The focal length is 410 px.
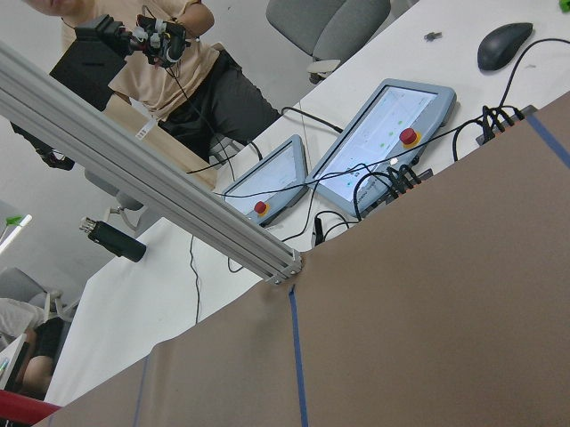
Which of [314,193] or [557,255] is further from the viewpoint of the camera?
[314,193]

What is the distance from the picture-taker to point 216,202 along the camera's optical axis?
558mm

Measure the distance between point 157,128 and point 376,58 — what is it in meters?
0.669

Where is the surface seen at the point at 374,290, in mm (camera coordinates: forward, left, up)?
(535, -115, -102)

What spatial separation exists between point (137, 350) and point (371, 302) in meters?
0.820

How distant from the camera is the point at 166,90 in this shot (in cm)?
154.1

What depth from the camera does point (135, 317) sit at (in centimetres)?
122.7

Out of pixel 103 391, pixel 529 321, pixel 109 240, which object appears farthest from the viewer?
pixel 109 240

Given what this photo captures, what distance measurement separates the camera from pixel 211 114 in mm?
1553

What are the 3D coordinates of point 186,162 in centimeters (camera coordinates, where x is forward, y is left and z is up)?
(128.7, 31.1, 15.6)

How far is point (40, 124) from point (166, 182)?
14.8 cm

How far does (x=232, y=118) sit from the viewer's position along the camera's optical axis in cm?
149.8

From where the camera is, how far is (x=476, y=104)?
72.9 centimetres

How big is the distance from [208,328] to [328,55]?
4.226ft

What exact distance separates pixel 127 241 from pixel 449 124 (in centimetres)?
110.5

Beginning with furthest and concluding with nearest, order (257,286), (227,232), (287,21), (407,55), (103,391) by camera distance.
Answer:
(287,21), (407,55), (103,391), (257,286), (227,232)

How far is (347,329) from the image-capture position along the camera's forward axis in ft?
1.742

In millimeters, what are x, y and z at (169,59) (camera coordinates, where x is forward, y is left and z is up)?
(1225, 346, 456)

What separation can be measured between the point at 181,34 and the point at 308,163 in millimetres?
564

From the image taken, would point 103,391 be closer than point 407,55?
Yes

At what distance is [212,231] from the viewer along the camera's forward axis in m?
0.576

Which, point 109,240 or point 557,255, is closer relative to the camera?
point 557,255

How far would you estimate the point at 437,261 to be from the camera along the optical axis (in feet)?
1.618
